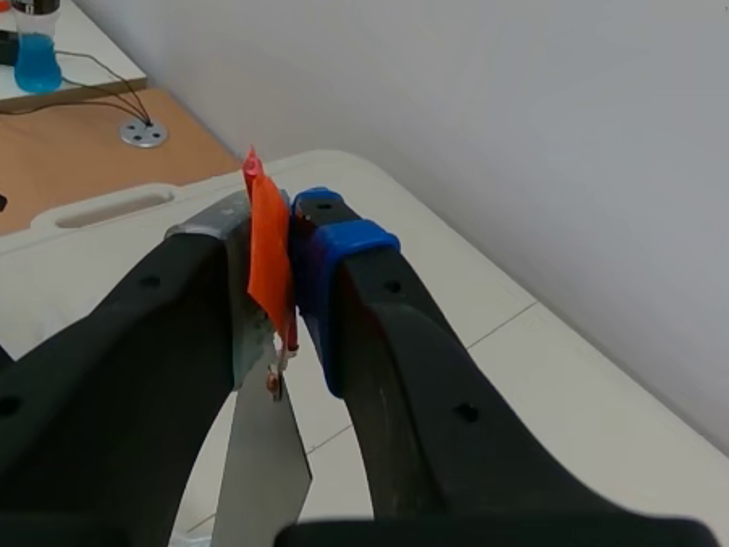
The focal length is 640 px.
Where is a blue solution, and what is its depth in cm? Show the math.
Position in the image: (37, 72)
Edges: (37, 34), (37, 93)
Apparent size = 93 − 34 = 59 px
Actual size ≈ 9.0 cm
Depth = focal length × actual size / apparent size = 640 × 9.0 / 59 = 97.6 cm
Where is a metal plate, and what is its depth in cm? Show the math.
Position in the image: (134, 133)
Edges: (120, 131), (166, 136)
Apparent size = √((166 − 120)² + (136 − 131)²) = 46 px
Actual size ≈ 7.0 cm
Depth = focal length × actual size / apparent size = 640 × 7.0 / 46 = 97.4 cm
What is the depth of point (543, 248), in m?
0.645
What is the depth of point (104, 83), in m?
1.045
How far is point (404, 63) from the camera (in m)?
0.706
